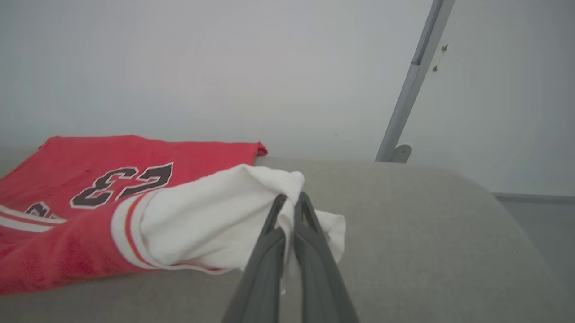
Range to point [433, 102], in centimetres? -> Maybe 44.0 cm.
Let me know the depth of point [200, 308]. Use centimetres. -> Maybe 18.7 cm.
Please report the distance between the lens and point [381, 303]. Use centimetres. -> Around 20.0 cm.
